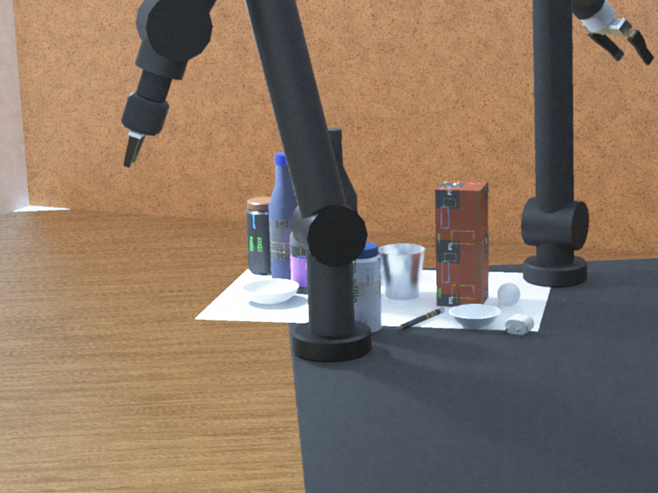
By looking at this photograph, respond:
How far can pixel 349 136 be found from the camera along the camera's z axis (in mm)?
6386

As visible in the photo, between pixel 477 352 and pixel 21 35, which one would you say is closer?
pixel 477 352

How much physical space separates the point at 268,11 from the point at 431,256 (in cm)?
391.2

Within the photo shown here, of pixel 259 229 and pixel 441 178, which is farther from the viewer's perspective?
pixel 441 178

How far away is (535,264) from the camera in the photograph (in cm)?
262.6

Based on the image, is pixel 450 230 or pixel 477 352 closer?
pixel 477 352

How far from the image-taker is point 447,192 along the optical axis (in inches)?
96.94

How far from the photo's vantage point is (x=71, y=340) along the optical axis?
5012 millimetres

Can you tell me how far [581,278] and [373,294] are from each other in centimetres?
46.0

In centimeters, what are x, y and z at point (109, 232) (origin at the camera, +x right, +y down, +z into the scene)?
(-97.1, -6.0, 656.7)

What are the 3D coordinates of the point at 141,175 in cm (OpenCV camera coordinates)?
(-86.8, -33.0, 687.5)

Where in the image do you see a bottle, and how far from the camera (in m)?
(281, 219), 2.669 m

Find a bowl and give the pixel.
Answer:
[269,290]

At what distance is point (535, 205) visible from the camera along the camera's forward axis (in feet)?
8.596

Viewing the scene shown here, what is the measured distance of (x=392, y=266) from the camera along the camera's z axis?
253.8cm

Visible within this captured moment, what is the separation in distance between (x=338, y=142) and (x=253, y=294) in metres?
0.298

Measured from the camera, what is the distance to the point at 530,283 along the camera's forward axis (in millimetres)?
2635

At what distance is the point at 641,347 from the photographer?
7.439 ft

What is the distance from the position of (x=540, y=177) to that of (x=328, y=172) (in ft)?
1.779
